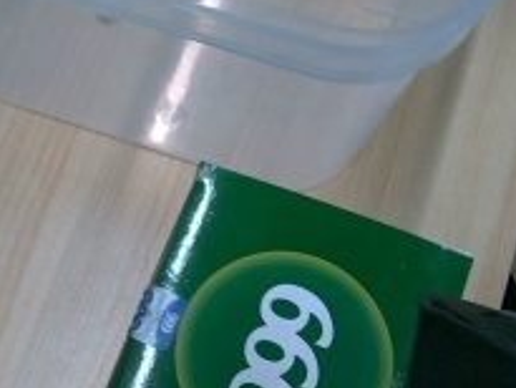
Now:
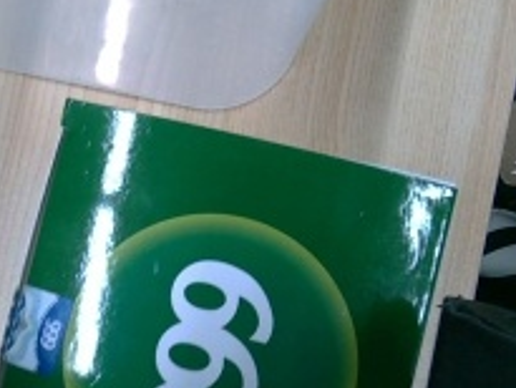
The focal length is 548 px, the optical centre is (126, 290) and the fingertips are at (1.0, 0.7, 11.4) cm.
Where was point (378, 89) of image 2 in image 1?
[416, 191]
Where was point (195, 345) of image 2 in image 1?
[275, 343]
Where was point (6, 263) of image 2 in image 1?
[101, 286]
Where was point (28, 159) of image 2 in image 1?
[130, 209]
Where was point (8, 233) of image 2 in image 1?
[106, 263]
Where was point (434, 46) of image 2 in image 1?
[463, 164]
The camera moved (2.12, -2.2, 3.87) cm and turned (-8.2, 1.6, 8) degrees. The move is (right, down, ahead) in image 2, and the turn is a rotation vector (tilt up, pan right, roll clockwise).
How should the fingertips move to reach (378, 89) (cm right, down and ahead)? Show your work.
In image 1: (416, 191)
Lens distortion: small
Corrected for the turn = (416, 191) rotated by (8.2, -1.6, -8) degrees = (386, 69)
Parallax in y = 69 − 89 = -20 px
Pixels from centre = 69 − 290 = -221 px
Depth = (focal length × move down − pixels from centre × move ahead) ÷ parallax = (548 × (-2.2) − (-221) × 3.87) ÷ (-20) = (-1205.6 − (-855.27)) ÷ (-20) = -350.33 ÷ (-20) = 17.5 cm
Right of the camera = (x − centre x) × depth ÷ focal length = (378 − 126) × 17.5 ÷ 548 = 8.0 cm
Down from the camera = (y − centre y) × depth ÷ focal length = (89 − 290) × 17.5 ÷ 548 = -6.4 cm
Offset = (right, down, depth) − fingertips = (8.0, -6.4, 17.5) − (1.0, 0.7, 11.4) = (7.0, -7.1, 6.1) cm
Between the fingers? no
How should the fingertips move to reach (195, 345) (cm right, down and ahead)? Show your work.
In image 1: (275, 343)
Lens distortion: small
Corrected for the turn = (275, 343) rotated by (8.2, -1.6, -8) degrees = (259, 245)
Parallax in y = 245 − 345 = -100 px
Pixels from centre = 245 − 290 = -45 px
Depth = (focal length × move down − pixels from centre × move ahead) ÷ parallax = (548 × (-2.2) − (-45) × 3.87) ÷ (-100) = (-1205.6 − (-174.15)) ÷ (-100) = -1031.45 ÷ (-100) = 10.3 cm
Right of the camera = (x − centre x) × depth ÷ focal length = (195 − 126) × 10.3 ÷ 548 = 1.3 cm
Down from the camera = (y − centre y) × depth ÷ focal length = (345 − 290) × 10.3 ÷ 548 = 1.0 cm
Offset = (right, down, depth) − fingertips = (1.3, 1.0, 10.3) − (1.0, 0.7, 11.4) = (0.3, 0.3, -1.1) cm
Between the fingers? yes
